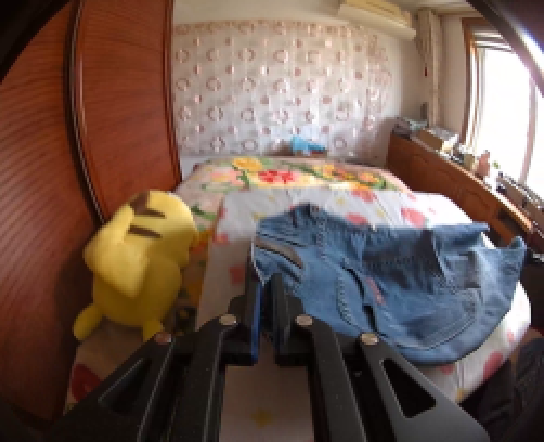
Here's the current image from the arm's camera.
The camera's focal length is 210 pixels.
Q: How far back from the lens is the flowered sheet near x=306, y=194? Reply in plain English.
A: Approximately 41.0 centimetres.
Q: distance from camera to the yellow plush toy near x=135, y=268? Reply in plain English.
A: 33.9 centimetres.
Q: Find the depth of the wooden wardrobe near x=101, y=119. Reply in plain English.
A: Somewhere near 43.9 centimetres.
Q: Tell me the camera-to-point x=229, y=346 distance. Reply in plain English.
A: The camera is 6.7 centimetres from point x=229, y=346.
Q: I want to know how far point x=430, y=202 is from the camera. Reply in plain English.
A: 42.4 centimetres or so.
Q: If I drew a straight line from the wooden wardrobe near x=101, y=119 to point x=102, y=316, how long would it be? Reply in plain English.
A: Just about 57.0 centimetres.
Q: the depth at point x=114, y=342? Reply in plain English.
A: Its depth is about 33.3 centimetres.
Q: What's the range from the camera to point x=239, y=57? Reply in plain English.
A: 139.3 centimetres or so.
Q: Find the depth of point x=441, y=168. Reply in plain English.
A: I'd estimate 120.7 centimetres.
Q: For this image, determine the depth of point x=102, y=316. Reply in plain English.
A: 36.2 centimetres.
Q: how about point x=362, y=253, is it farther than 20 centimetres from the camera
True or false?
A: true
